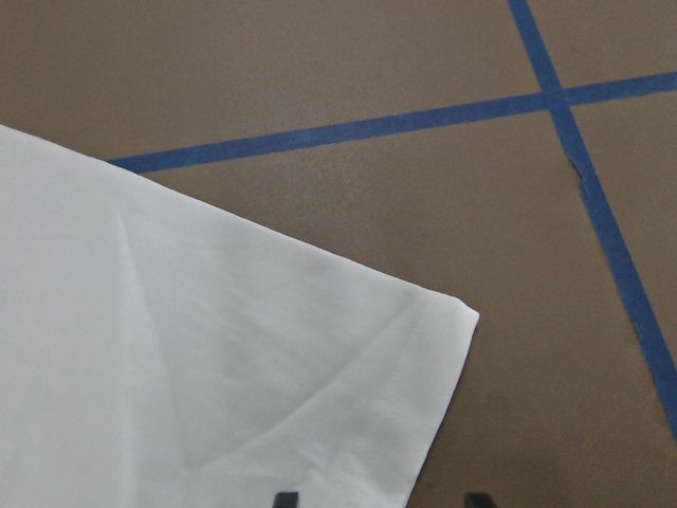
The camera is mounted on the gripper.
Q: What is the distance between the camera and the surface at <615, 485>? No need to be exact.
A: around 0.17 metres
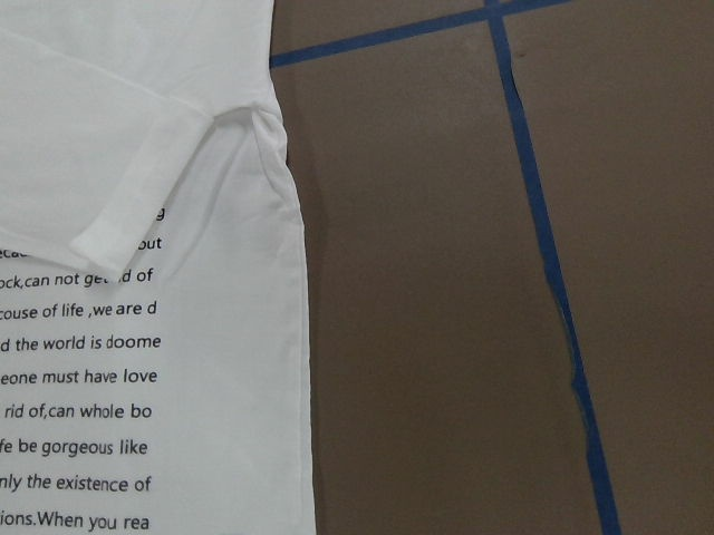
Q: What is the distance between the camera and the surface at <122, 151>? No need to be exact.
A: around 0.37 metres
